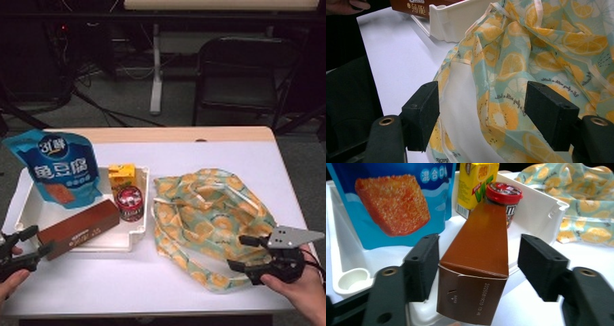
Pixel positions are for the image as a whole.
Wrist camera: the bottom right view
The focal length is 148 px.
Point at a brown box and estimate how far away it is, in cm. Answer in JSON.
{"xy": [479, 265], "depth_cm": 8.6}
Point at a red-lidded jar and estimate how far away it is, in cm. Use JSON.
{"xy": [506, 195], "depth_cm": 24.7}
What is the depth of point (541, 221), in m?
0.270
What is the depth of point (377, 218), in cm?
18.7
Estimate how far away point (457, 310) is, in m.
0.093
